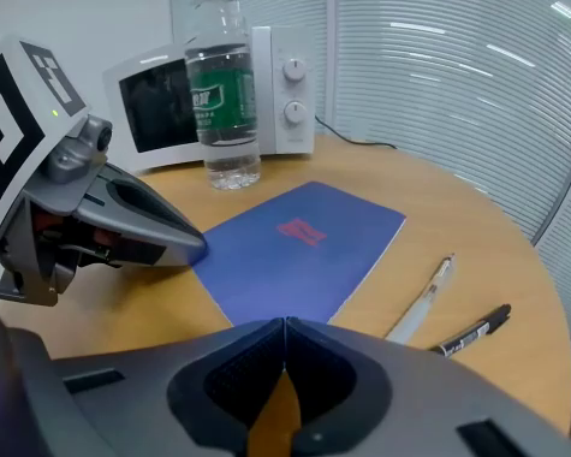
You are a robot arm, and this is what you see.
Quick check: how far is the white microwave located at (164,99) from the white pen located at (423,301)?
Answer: around 0.476 metres
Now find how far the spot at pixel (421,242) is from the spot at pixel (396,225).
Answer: around 0.035 metres
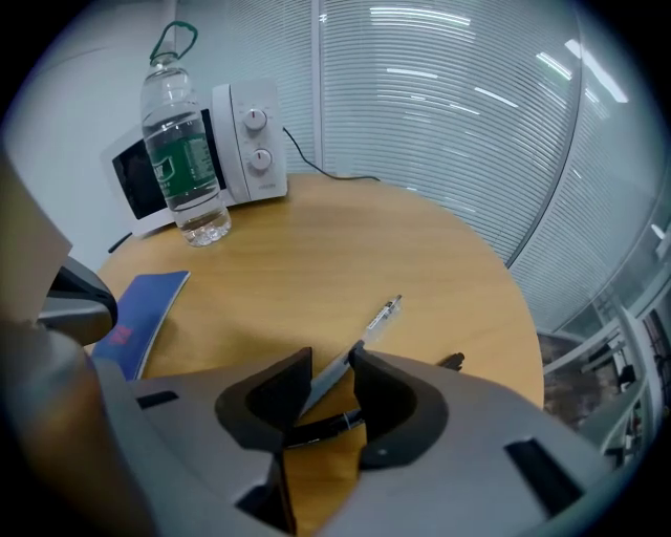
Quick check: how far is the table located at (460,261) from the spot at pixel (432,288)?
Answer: around 0.085 metres
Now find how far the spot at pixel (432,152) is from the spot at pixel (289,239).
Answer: around 0.633 metres
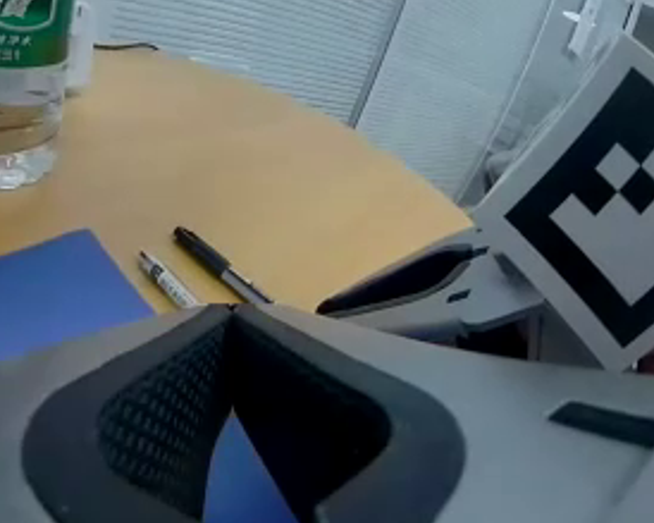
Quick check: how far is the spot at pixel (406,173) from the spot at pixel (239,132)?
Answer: around 0.247 metres
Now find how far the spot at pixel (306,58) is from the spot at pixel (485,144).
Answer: around 1.458 metres
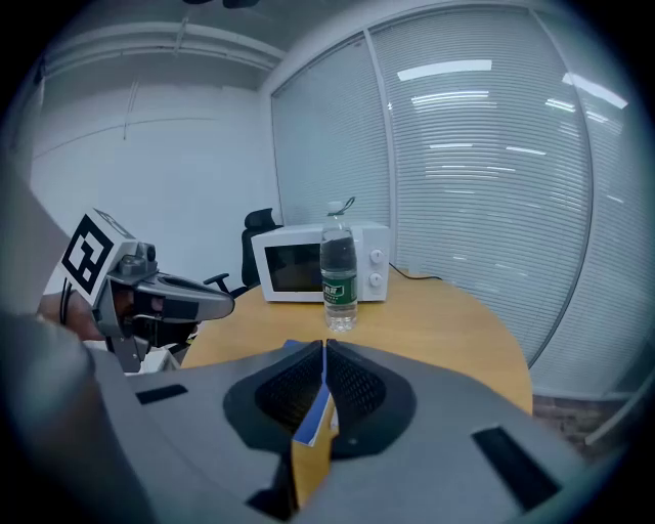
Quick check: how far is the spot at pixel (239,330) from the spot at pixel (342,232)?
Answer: around 0.410 metres
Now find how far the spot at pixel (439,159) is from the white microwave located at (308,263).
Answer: around 0.783 metres
